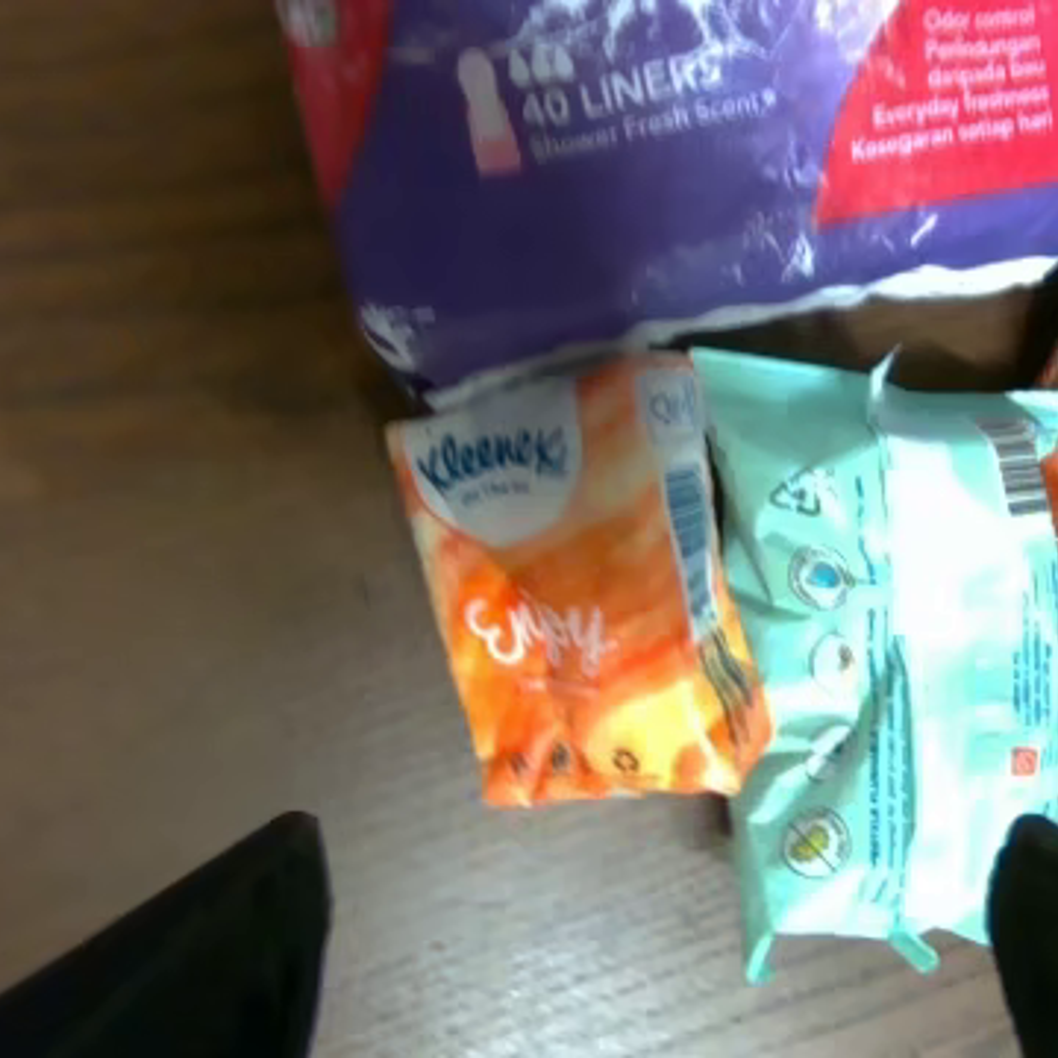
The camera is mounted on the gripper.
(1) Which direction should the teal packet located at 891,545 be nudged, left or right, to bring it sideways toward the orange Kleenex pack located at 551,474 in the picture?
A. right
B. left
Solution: B
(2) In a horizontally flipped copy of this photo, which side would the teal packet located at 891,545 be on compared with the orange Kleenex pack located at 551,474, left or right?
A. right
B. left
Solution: B
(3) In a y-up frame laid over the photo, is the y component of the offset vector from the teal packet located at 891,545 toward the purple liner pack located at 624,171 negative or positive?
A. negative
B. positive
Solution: B
